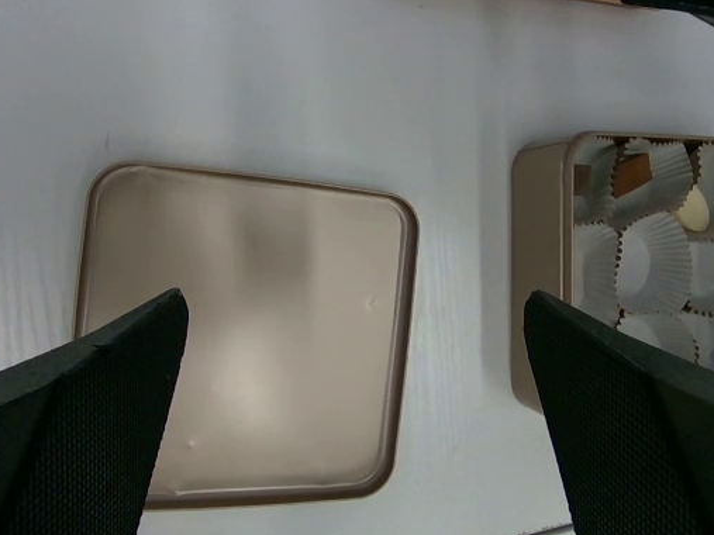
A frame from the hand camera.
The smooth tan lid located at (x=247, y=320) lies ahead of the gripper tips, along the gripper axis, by 9 cm.
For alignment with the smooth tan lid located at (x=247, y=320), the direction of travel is left.
